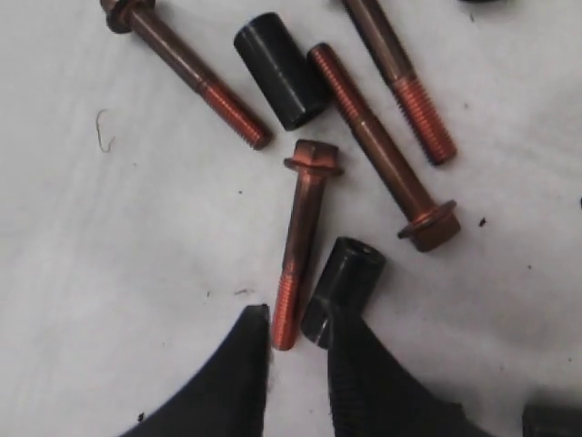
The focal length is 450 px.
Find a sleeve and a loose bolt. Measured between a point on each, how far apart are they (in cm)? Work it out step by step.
Sleeve: pixel (346, 281), depth ≈ 14.7 cm
Loose bolt: pixel (302, 238), depth ≈ 15.2 cm
Difference across the image ≈ 2.0 cm
Depth difference = 15.2 - 14.7 = 0.5 cm
Straight-line distance = √(difference across the image² + depth difference²) = √(2.0² + 0.5²) = 2.1 cm
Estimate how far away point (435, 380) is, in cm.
15.7
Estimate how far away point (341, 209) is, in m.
0.157
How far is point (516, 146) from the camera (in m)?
0.140
